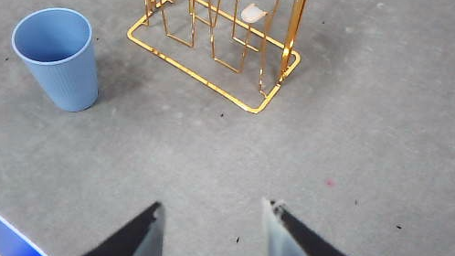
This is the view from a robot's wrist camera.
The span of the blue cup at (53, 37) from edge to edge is 7.6cm.
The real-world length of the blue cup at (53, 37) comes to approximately 11.8cm.
